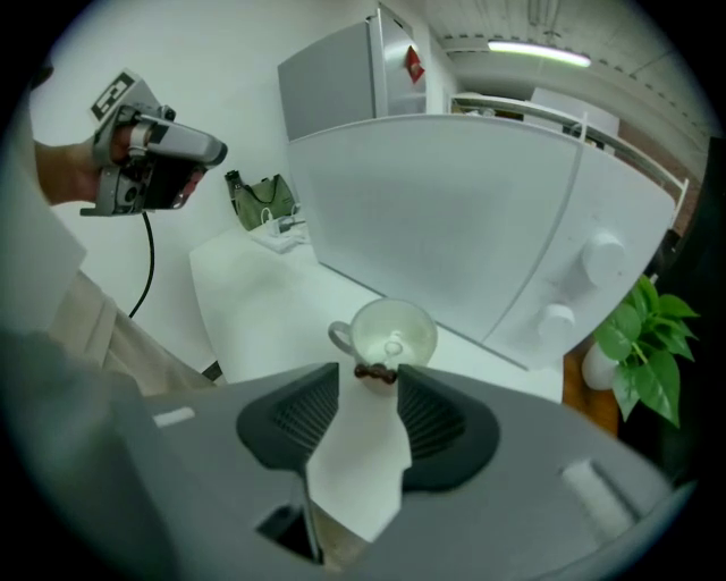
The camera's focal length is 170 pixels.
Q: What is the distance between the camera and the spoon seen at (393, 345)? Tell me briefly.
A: Close to 14.7 cm.
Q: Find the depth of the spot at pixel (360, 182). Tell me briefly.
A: 18.8 cm.
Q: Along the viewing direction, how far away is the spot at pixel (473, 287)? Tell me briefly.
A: Around 17.1 cm.
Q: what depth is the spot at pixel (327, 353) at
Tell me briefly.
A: About 23.4 cm.
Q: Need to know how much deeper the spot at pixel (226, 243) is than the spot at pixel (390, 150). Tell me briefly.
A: The spot at pixel (226, 243) sits 41.8 cm further back.
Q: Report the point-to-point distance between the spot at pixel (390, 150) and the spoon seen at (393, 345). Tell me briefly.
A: Best guess: 18.7 cm.
